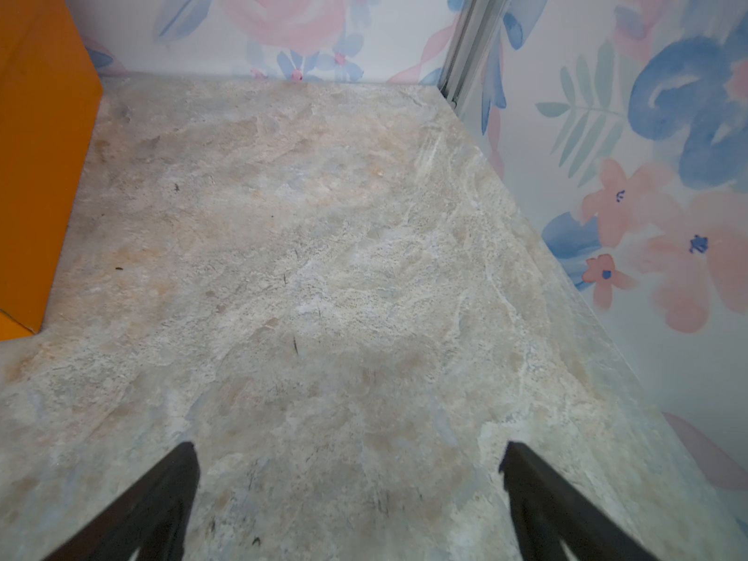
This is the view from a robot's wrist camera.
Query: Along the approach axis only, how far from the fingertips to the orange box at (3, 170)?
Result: Approx. 111 mm.
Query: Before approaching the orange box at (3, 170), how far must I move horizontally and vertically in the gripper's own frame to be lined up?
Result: Move the gripper 192 mm left and 62 mm up.
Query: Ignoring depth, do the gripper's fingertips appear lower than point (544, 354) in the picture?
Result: Yes.
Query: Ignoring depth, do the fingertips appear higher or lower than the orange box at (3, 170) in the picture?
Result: In the picture, the fingertips appear lower than the orange box at (3, 170).
